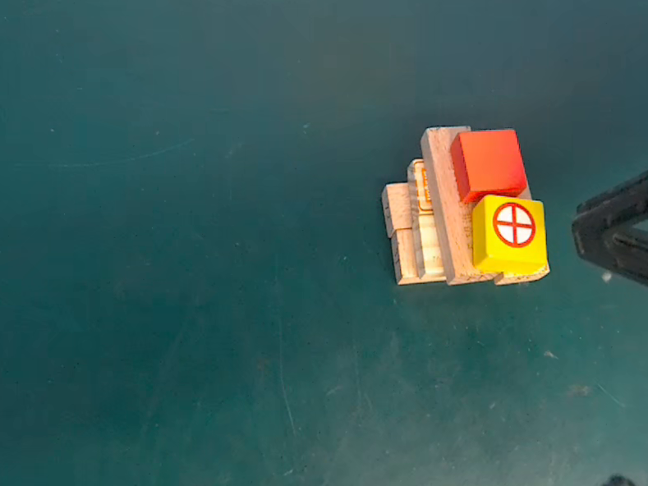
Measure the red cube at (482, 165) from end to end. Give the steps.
Actual size ≈ 3.4 cm
Opposite edges: (455, 171), (522, 157)
Size in the image = √((522 − 455)² + (171 − 157)²) = 68 px
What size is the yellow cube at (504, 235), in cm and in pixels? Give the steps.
Actual size ≈ 3.4 cm
Opposite edges: (471, 235), (544, 235)
Size in the image = 544 − 471 = 73 px
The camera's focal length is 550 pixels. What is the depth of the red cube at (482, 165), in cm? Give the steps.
Depth = focal length × actual size / size in the image = 550 × 3.4 / 68 = 27.5 cm
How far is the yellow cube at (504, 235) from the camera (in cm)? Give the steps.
Depth = focal length × actual size / size in the image = 550 × 3.4 / 73 = 25.6 cm
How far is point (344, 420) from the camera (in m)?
0.264
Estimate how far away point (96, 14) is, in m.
0.306
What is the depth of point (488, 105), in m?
0.345
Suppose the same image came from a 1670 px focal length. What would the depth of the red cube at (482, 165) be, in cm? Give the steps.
Depth = focal length × actual size / size in the image = 1670 × 3.4 / 68 = 83.5 cm
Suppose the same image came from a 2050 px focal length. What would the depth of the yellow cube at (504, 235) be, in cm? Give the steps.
Depth = focal length × actual size / size in the image = 2050 × 3.4 / 73 = 95.5 cm
